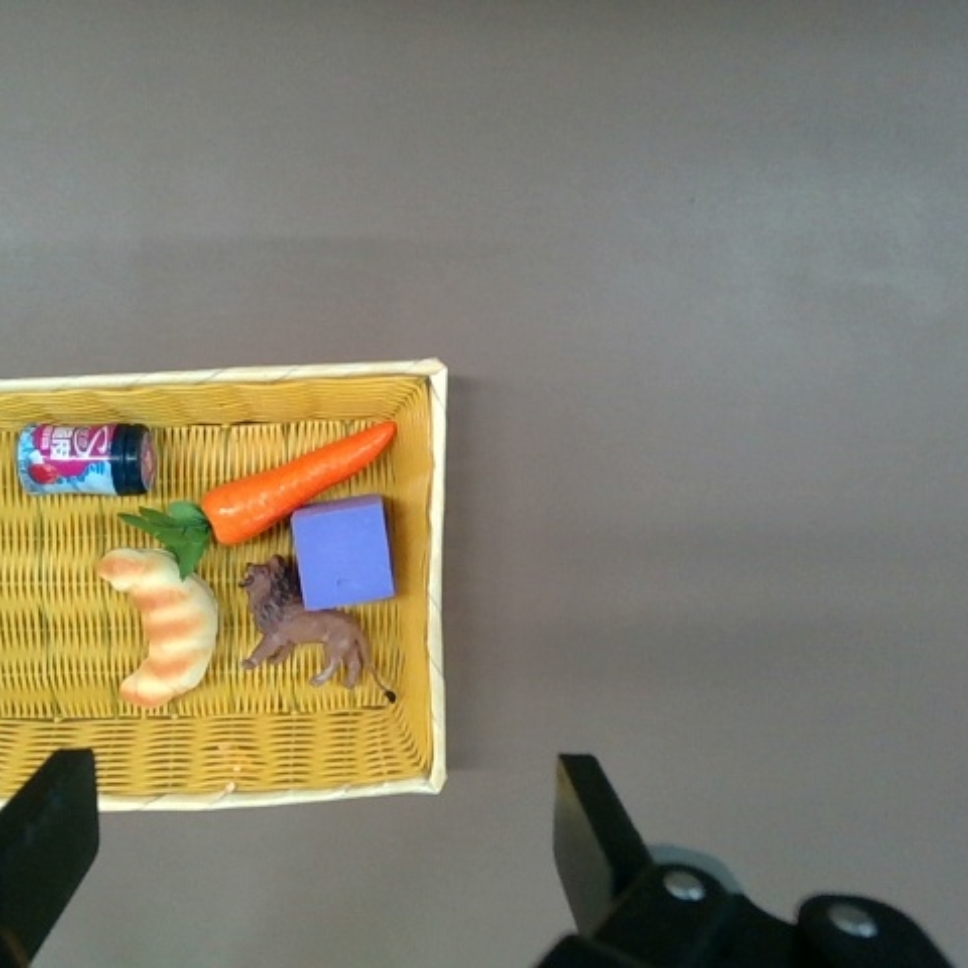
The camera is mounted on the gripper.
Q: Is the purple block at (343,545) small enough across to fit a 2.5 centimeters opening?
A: No
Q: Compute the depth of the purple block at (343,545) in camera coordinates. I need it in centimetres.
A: 50.2 centimeters
